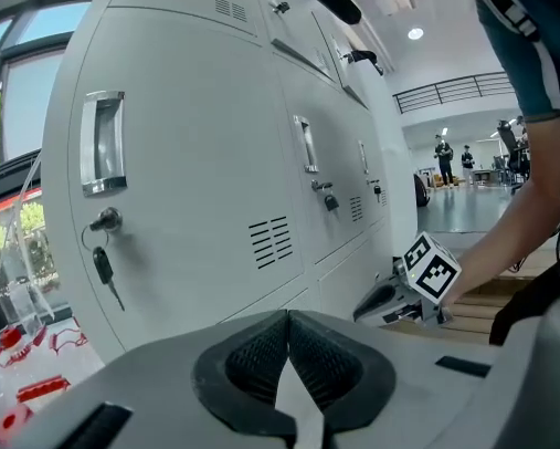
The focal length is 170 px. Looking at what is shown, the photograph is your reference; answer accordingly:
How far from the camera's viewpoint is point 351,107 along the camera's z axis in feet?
1.503

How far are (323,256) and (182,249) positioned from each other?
23.9cm

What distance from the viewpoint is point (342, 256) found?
0.358 m

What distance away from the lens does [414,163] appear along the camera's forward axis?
6.051 metres

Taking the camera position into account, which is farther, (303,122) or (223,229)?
(303,122)

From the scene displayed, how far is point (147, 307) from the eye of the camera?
0.124 metres

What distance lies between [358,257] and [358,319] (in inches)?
7.63

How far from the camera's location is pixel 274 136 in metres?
0.240

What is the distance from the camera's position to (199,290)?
0.160 m

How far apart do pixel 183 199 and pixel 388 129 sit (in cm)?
90.4

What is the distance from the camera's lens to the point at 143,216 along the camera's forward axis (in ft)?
0.428

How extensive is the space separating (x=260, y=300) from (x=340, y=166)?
13.20 inches

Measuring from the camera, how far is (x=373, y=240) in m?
0.505

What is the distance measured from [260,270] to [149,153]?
18.3cm

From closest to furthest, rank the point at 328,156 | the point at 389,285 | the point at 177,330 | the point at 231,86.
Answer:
the point at 177,330, the point at 231,86, the point at 389,285, the point at 328,156

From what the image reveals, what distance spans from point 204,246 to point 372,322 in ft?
0.940

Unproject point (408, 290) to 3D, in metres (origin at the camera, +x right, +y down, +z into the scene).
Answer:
(0.206, 0.105, 0.215)

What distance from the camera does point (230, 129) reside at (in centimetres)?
19.5

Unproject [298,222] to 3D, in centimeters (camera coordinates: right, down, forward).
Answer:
(3.0, -0.3, 26.5)

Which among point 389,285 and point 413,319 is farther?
point 389,285

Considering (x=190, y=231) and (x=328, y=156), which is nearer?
(x=190, y=231)

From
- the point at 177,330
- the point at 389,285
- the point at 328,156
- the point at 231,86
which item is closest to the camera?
the point at 177,330

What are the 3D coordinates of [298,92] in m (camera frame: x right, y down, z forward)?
(0.035, -0.268, 0.287)
